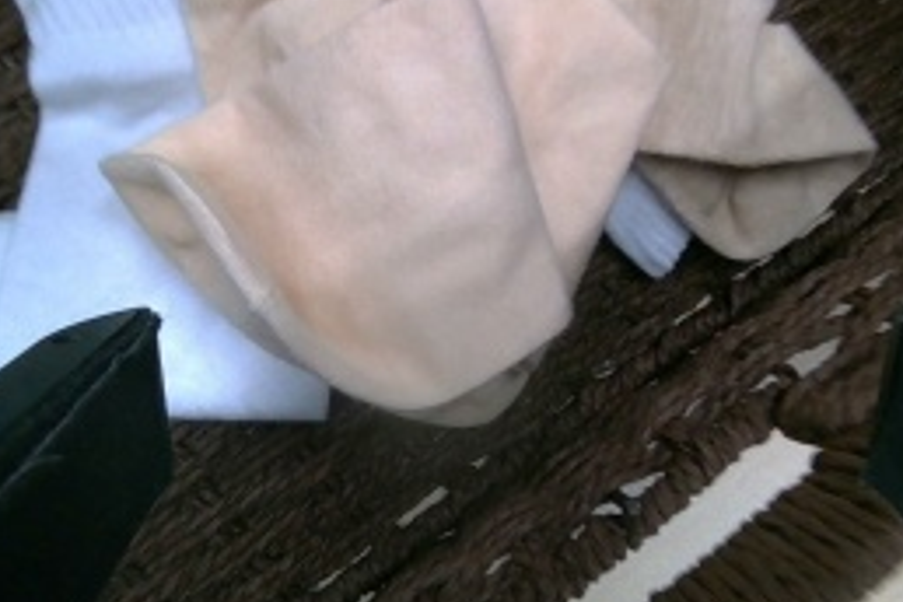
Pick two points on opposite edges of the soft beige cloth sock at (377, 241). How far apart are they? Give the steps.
True span ≈ 8.1 cm
Edge pixels: (281, 64), (460, 393)
Apparent span = sqrt((460 - 281)^2 + (393 - 64)^2) = 375 px
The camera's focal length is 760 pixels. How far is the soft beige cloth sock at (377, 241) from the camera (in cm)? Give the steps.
Distance from the camera = focal length * true span / apparent span = 760 * 8.1 / 375 = 16.4 cm
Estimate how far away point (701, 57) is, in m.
0.193
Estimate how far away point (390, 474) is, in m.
0.206
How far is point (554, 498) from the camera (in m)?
0.175
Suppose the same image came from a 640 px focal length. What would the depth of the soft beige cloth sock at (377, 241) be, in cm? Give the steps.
Distance from the camera = focal length * true span / apparent span = 640 * 8.1 / 375 = 13.8 cm
